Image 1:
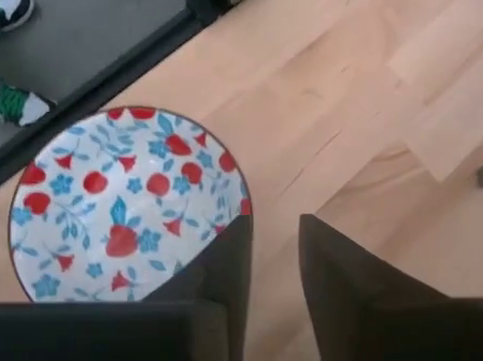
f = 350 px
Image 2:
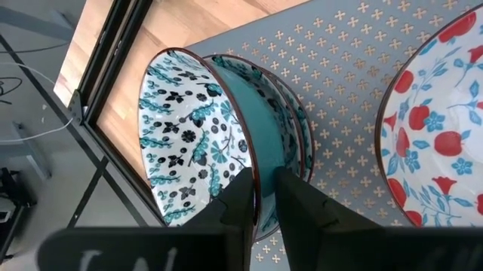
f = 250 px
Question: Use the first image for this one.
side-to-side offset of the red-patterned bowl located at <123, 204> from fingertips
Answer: 3.3 inches to the left.

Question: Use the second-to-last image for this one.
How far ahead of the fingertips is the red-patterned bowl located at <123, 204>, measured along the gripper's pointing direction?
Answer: Around 3.7 inches.

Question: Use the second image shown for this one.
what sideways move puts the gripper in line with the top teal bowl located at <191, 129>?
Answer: 1.9 inches to the left.

